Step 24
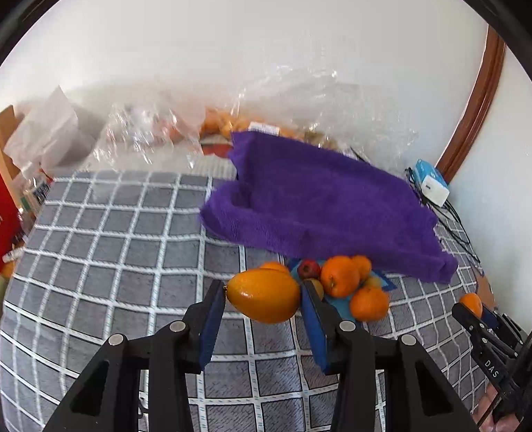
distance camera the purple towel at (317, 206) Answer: Approximately 29.0 cm.
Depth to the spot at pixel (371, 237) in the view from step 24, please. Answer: Approximately 27.3 cm.
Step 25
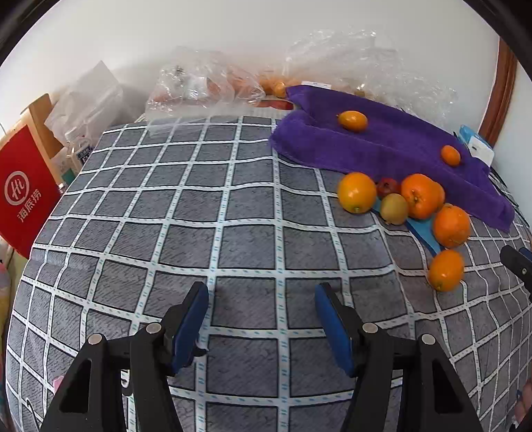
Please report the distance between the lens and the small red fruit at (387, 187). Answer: Approximately 17.1 cm.
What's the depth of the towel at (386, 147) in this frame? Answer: Approximately 17.8 cm.
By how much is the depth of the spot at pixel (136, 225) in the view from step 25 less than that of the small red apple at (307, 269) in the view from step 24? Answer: 5.5 cm.
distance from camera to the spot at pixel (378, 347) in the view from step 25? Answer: Approximately 5.8 cm.
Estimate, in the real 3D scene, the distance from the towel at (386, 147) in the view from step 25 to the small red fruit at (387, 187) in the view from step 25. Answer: Approximately 4.3 cm.
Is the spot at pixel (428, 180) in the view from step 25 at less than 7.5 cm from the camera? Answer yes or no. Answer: No.
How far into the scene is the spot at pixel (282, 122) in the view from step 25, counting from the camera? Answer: Approximately 21.0 cm.
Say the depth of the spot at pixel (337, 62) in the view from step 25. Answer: Approximately 34.6 cm.
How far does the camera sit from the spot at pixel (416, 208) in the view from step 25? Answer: Approximately 15.5 cm.
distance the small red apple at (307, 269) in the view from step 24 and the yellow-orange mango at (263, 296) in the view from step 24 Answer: Approximately 10.6 cm.
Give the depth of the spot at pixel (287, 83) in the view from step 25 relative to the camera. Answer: Approximately 35.4 cm.
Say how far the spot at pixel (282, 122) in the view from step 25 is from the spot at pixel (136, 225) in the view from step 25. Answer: Approximately 17.2 cm.
